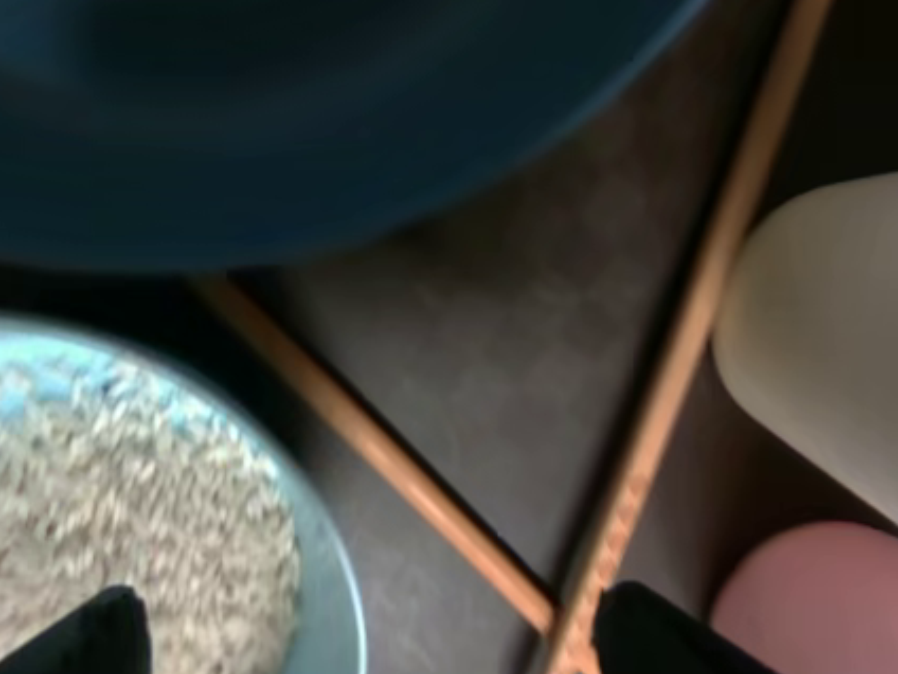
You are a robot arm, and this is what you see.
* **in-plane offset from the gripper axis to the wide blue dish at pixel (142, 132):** 0.039 m left, 0.057 m up
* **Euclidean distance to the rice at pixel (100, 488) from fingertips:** 0.073 m
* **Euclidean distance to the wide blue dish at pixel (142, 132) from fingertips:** 0.091 m
